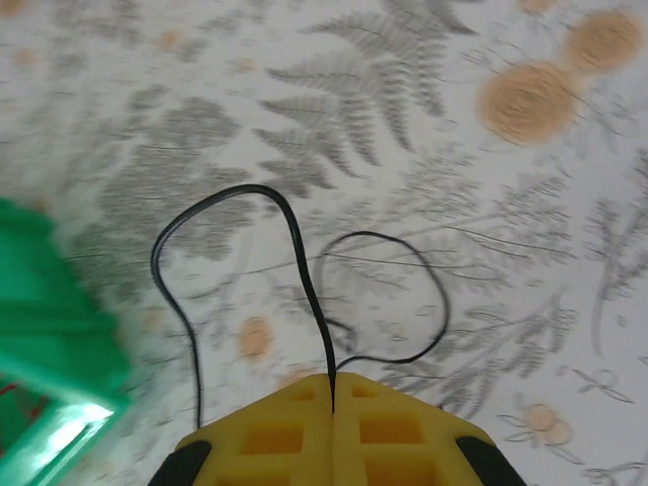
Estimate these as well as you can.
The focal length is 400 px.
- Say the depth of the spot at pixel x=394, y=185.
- 19.6 cm
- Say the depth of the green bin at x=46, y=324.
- 19.1 cm
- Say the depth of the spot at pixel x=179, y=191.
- 23.7 cm
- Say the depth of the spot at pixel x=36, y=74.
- 30.1 cm
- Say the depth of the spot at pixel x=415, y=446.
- 6.3 cm
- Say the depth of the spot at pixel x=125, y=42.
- 27.6 cm
